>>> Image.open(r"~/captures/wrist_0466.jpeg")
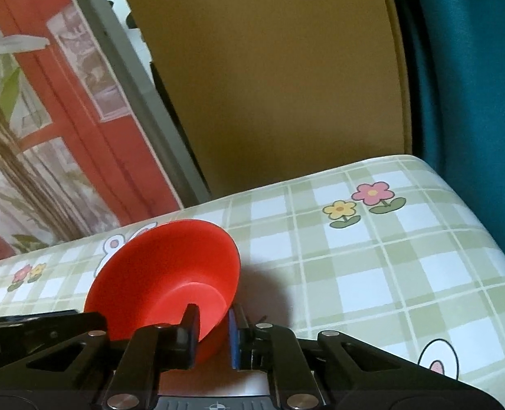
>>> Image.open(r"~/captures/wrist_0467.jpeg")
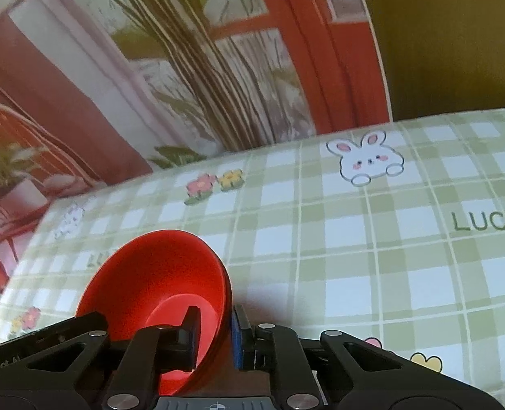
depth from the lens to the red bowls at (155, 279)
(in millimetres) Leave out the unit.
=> 220
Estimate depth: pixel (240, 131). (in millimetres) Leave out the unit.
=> 448
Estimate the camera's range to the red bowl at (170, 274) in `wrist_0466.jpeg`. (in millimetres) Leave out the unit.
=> 217
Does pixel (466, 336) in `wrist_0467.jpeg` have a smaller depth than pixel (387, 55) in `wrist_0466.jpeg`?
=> yes
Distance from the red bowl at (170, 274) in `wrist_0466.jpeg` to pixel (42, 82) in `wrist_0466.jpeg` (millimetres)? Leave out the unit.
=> 286
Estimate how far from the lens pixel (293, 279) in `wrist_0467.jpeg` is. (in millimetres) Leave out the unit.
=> 245
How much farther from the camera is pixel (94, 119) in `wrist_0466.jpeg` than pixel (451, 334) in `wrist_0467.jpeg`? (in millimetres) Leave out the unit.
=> 159
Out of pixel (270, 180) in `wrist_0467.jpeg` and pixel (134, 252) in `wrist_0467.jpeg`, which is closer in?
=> pixel (134, 252) in `wrist_0467.jpeg`
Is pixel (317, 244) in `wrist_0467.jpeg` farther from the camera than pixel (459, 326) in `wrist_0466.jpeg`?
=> yes
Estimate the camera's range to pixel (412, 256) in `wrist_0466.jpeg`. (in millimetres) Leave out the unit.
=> 205
